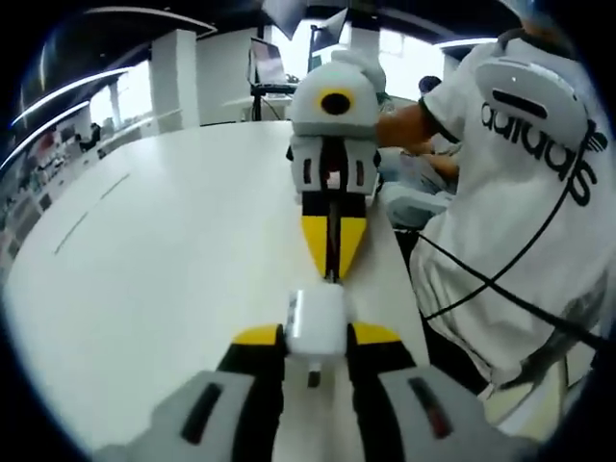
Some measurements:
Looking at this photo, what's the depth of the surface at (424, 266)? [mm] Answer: The camera is 316 millimeters from the surface at (424, 266).
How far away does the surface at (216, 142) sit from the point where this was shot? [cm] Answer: I'd estimate 47.3 centimeters.
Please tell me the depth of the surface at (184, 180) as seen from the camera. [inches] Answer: Depth: 11.8 inches.
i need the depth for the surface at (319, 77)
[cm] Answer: Roughly 12.4 centimeters.
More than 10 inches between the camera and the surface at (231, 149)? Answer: Yes
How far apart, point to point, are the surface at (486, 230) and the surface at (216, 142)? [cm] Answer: Roughly 61.5 centimeters in a straight line.
